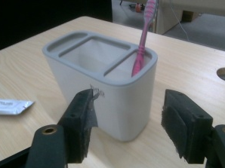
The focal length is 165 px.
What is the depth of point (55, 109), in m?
0.292
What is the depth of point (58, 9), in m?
0.909
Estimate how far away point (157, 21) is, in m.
1.639
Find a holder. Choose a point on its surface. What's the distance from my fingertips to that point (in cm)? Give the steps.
Where the fingertips would meet: at (126, 99), depth: about 11.2 cm
Holder: at (105, 82), depth: about 16.0 cm
Ahead = object depth - fingertip depth = 16.0 - 11.2 = 4.8 cm
Right of the fingertips: about -1.7 cm
Down from the fingertips: about -1.4 cm
Distance = sqrt(ahead^2 + right^2 + down^2) = sqrt(4.8^2 + (-1.7)^2 + (-1.4)^2) = 5.3 cm
